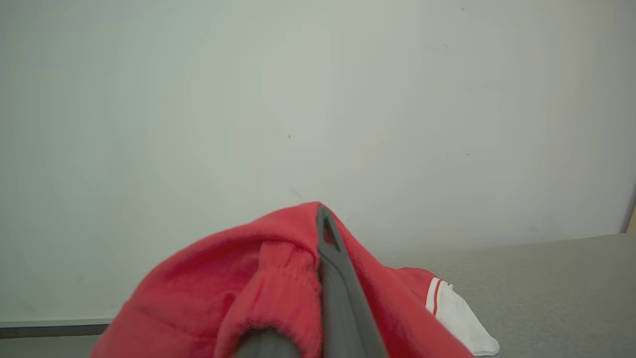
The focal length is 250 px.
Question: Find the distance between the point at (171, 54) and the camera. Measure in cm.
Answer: ~55.6 centimetres

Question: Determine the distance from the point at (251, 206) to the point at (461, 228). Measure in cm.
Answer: ~67.9 centimetres

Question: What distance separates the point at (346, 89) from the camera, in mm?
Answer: ~632 millimetres

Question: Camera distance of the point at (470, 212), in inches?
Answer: ~31.0 inches

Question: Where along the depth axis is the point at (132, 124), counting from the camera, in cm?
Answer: ~58.4 centimetres

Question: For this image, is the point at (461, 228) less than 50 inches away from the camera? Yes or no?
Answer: yes

